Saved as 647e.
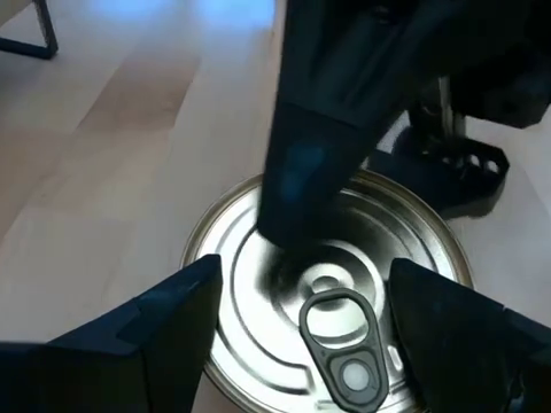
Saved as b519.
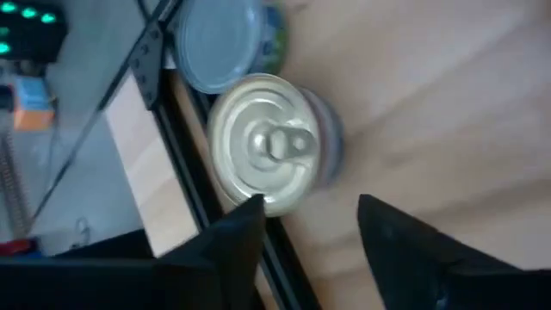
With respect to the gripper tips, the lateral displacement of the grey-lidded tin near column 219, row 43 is 5.3 cm left.
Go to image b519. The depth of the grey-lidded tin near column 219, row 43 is 20.0 cm.
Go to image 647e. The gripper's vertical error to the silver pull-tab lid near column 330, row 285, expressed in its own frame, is 0.4 cm down.
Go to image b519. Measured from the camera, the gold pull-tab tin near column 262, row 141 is 17.4 cm away.
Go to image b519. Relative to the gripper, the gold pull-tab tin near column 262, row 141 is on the left.
